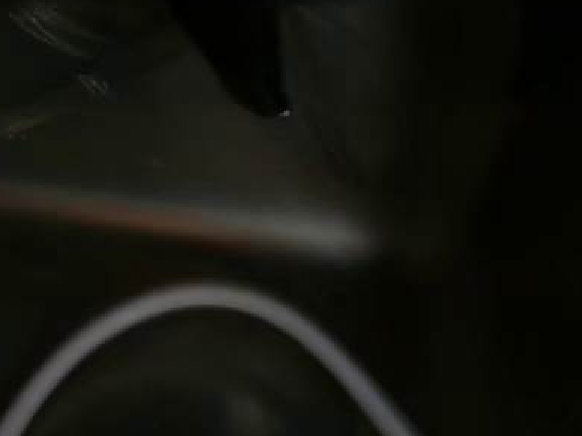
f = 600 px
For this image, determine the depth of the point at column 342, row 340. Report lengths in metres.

I'd estimate 0.340 metres.

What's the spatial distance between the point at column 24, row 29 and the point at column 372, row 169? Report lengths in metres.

approx 0.217 metres

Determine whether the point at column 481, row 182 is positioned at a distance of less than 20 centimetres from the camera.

No.

